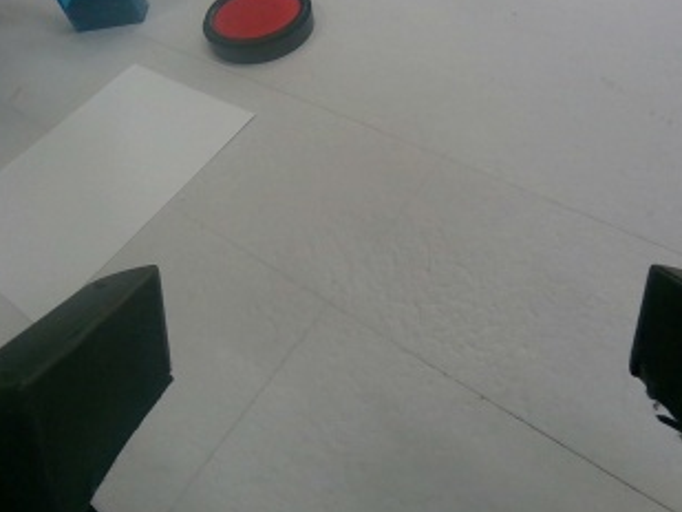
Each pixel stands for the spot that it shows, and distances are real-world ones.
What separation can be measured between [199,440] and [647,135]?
23.3cm

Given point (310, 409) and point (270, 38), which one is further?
point (270, 38)

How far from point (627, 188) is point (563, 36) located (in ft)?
0.360

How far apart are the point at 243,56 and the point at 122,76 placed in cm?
8.0

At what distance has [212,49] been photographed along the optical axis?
0.303 meters

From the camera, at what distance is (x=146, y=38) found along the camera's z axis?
0.320 metres

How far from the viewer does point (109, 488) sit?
6.76 inches

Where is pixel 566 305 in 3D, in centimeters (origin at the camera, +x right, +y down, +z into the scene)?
(8.6, 1.9, 18.1)

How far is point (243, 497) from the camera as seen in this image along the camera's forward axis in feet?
0.536

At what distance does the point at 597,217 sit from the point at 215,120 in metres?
0.199

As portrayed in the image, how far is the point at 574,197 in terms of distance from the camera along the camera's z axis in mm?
206

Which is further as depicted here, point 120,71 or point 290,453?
point 120,71

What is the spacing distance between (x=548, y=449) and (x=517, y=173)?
11.9cm

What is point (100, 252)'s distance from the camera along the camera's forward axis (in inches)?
9.02

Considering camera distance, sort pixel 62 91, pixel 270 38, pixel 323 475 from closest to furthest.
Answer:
pixel 323 475 → pixel 270 38 → pixel 62 91

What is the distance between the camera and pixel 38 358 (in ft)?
0.202

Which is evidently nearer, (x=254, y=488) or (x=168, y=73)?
(x=254, y=488)

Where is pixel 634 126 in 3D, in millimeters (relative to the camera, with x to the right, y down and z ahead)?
(139, -61, 221)

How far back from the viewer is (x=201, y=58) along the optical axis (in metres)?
0.300

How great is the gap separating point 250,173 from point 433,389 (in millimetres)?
138

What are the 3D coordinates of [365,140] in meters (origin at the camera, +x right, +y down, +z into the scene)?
(0.013, -0.059, 0.242)

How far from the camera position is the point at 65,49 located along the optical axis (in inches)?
12.89

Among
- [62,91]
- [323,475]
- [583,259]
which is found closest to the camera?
[323,475]
